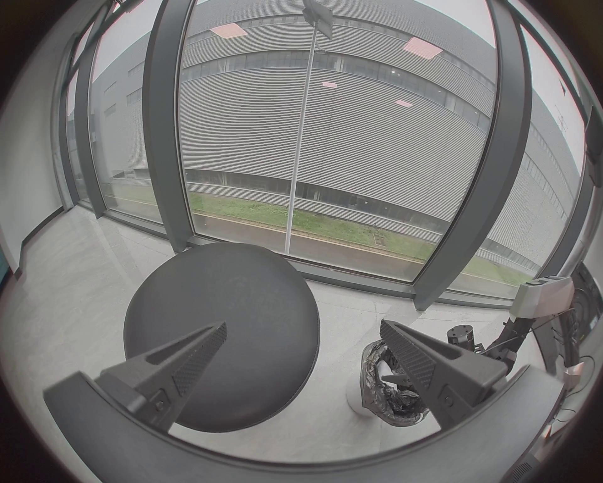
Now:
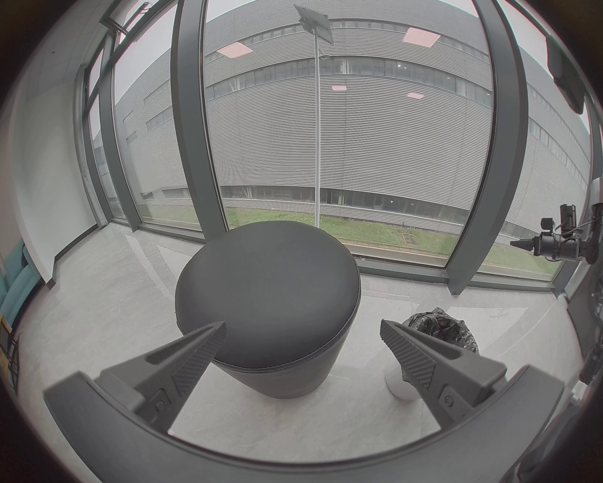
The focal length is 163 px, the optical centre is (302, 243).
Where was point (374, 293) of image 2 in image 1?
[340, 307]
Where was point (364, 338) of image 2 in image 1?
[327, 353]
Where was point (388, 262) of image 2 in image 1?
[356, 274]
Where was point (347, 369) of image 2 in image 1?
[308, 384]
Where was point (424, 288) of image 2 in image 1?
[390, 302]
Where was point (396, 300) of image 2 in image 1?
[361, 314]
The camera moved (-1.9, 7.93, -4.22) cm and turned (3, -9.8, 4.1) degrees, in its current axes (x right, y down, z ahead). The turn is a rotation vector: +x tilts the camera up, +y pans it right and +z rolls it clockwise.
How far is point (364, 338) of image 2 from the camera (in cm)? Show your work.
In image 1: (327, 353)
Lens distortion: too large to triangulate
Depth by eye ≈ 55.0 cm
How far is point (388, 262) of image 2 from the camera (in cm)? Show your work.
In image 1: (356, 274)
Lens distortion: too large to triangulate
Depth by eye ≈ 81.8 cm
